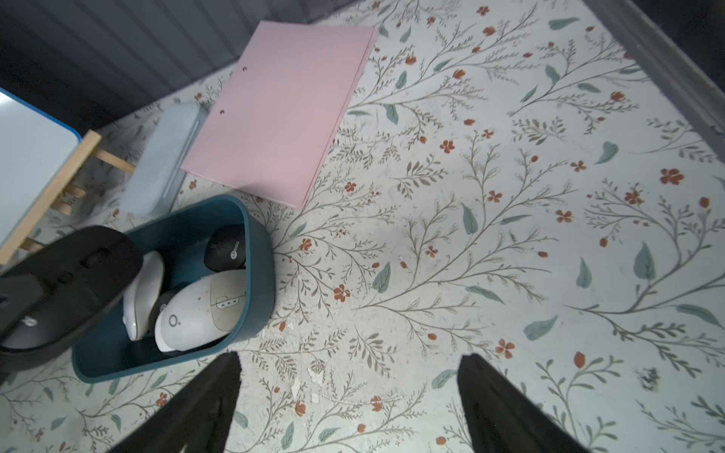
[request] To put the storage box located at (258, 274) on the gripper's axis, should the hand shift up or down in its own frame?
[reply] Down.
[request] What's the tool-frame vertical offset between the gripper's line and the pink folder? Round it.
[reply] Up 5 cm.
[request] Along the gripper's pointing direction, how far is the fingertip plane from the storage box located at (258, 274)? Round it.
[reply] 16 cm.
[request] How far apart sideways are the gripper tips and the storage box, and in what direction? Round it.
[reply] Left 10 cm.
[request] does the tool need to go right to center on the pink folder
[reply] Nope.
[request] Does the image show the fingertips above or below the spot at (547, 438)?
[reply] Above.
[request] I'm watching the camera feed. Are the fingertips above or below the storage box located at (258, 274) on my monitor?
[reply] Below.
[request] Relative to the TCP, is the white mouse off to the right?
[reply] Nope.
